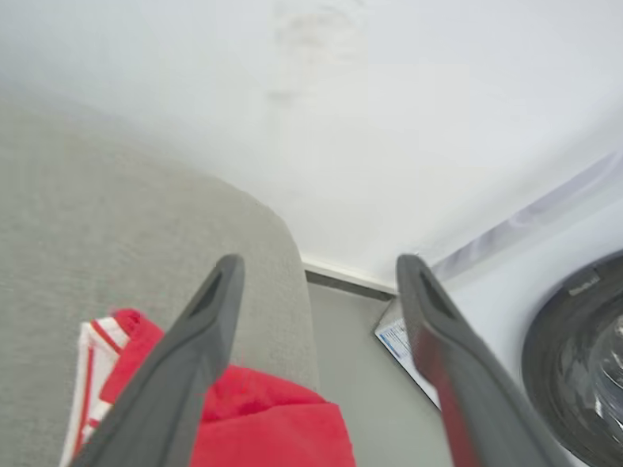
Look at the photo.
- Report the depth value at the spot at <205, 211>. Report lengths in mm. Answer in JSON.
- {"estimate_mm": 350}
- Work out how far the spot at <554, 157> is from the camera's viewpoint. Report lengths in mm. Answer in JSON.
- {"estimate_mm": 642}
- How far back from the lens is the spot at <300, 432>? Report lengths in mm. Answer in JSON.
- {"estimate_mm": 259}
